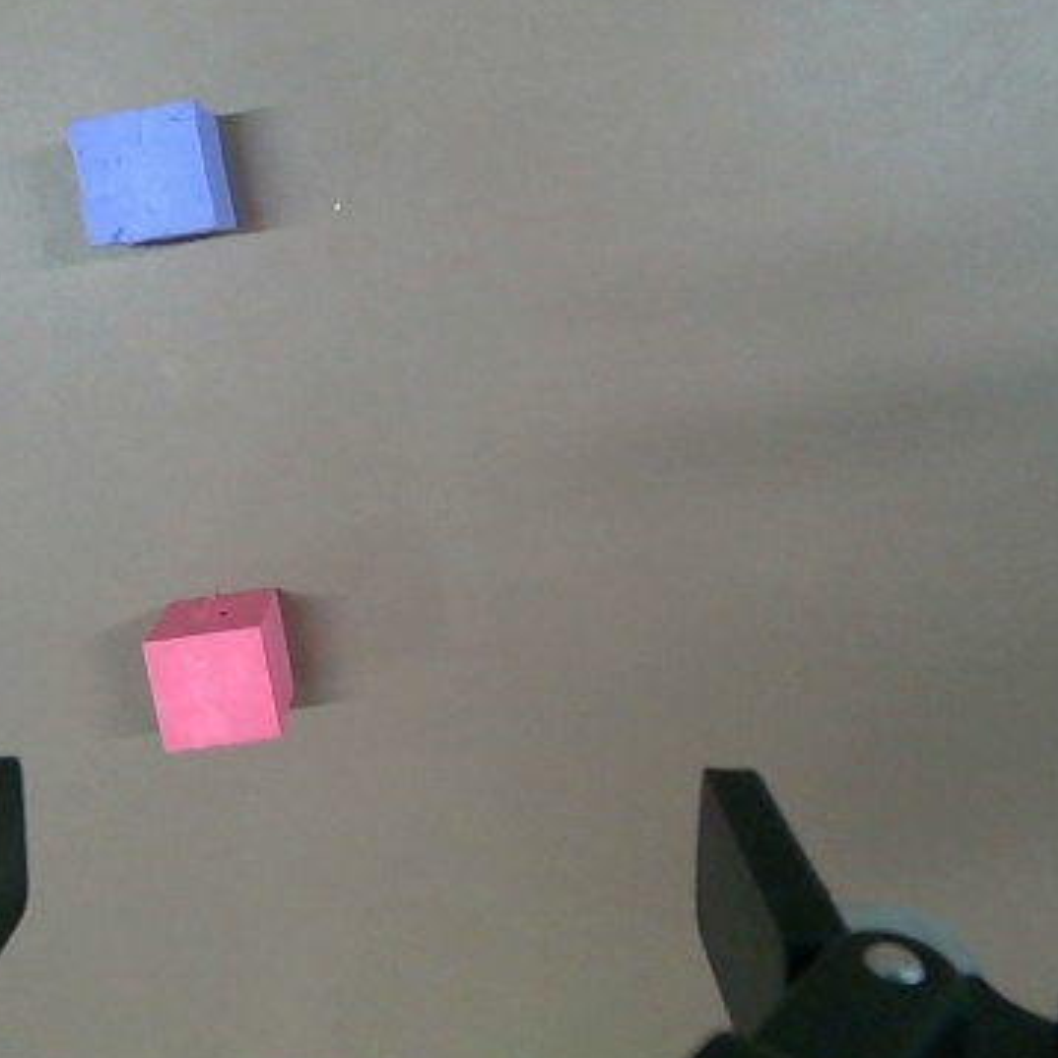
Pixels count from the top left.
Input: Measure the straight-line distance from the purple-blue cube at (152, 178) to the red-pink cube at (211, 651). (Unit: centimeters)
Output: 23.1 cm
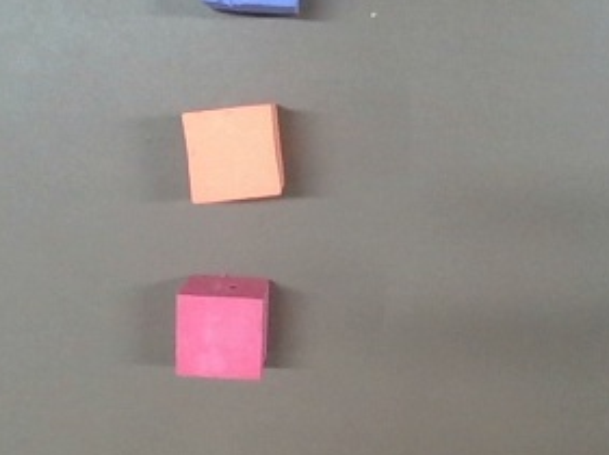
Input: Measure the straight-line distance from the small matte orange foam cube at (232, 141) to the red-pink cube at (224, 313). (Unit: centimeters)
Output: 11.9 cm
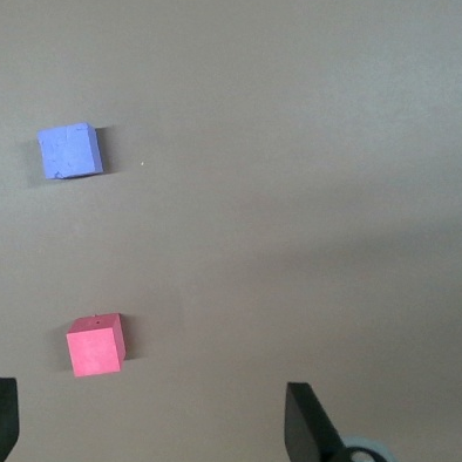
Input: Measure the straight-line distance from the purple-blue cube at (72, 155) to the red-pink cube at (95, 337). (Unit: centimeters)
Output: 22.8 cm
